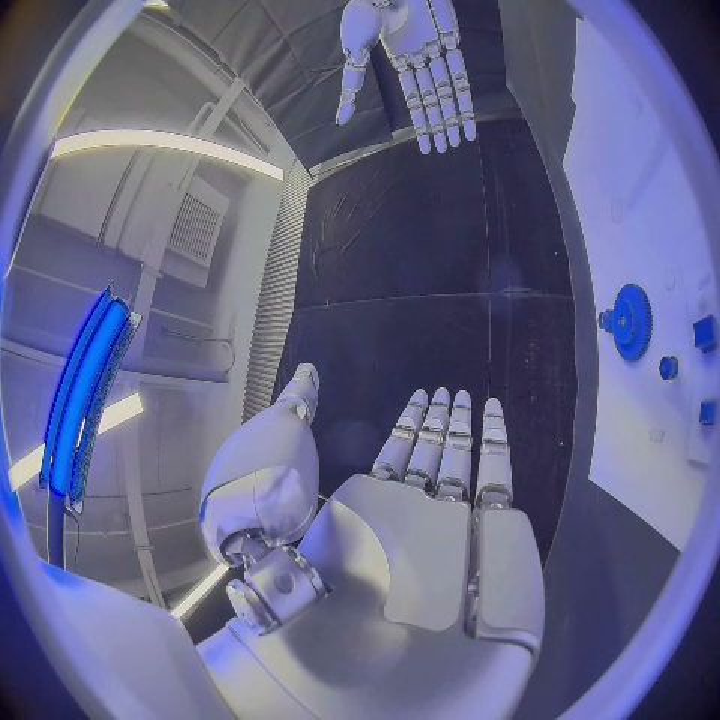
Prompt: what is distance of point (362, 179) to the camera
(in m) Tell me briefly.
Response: Depth: 0.993 meters.

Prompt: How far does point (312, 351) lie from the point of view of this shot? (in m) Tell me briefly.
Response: I'd say 1.004 meters.

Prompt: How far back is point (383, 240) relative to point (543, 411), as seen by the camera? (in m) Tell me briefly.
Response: I'd say 0.362 meters.

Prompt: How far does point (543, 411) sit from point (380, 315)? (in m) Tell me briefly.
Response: Close to 0.684 meters.

